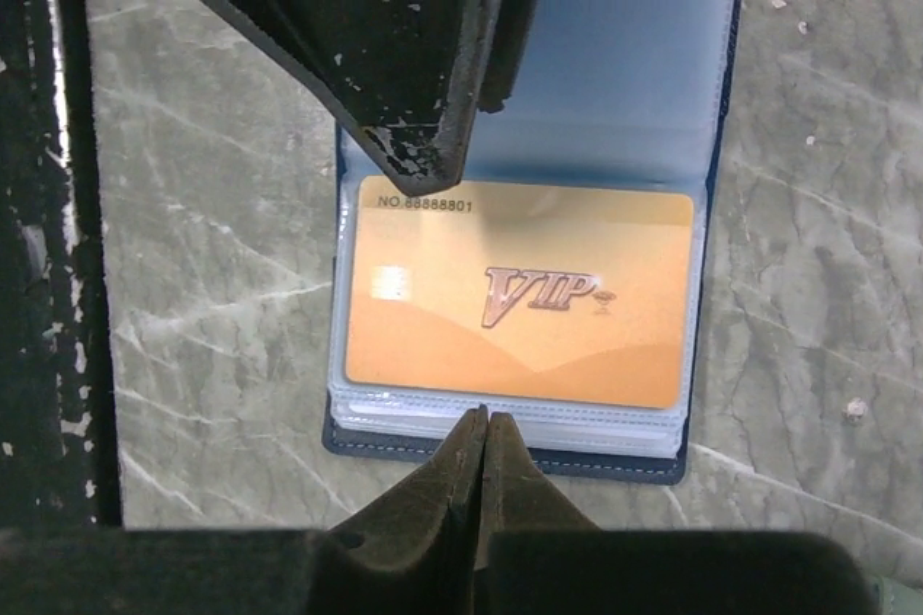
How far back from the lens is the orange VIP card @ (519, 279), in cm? 16.1 cm
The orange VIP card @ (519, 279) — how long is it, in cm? 8.6 cm
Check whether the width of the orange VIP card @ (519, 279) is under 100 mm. yes
